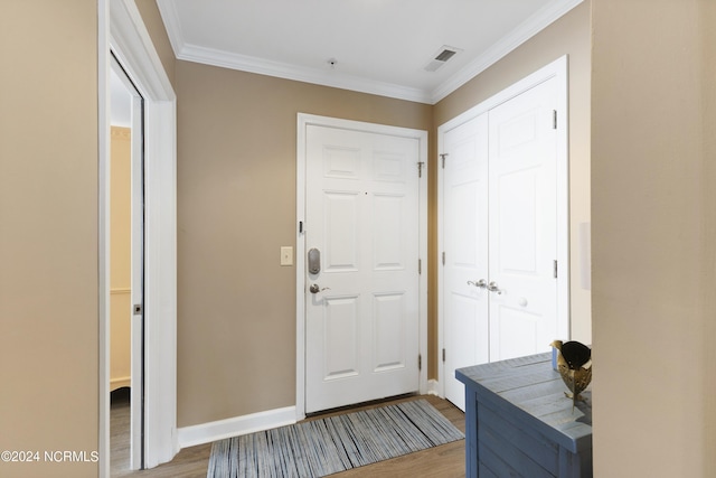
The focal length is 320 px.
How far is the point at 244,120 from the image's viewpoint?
6.80 feet

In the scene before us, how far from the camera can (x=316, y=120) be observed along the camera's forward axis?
2230 mm

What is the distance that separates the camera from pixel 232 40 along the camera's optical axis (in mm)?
1892

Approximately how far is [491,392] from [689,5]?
0.99 meters

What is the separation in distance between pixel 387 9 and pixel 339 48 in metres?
0.43

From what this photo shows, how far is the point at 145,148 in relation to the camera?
1.74 meters

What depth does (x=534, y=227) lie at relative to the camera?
1.74 meters

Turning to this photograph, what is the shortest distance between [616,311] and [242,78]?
2.26 meters

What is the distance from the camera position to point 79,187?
782 millimetres

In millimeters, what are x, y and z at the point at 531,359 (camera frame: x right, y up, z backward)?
(685, -476, -1267)

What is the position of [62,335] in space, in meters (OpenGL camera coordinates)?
(-0.66, -0.22, -0.72)

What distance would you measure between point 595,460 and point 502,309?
1491mm

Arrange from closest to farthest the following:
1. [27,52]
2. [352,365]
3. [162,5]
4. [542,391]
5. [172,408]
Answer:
[27,52] < [542,391] < [162,5] < [172,408] < [352,365]

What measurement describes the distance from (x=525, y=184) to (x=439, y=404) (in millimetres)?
1681

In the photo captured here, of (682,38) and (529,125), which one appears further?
(529,125)

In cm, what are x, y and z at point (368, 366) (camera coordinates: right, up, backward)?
(8, -95, -238)

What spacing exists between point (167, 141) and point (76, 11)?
1089 millimetres

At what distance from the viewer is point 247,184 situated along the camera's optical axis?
2.07 meters

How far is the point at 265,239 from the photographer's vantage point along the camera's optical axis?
2113mm

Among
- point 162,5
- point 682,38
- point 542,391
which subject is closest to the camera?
point 682,38

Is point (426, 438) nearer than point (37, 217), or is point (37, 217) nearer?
point (37, 217)

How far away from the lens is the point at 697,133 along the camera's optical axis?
418 millimetres

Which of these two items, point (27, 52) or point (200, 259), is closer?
point (27, 52)
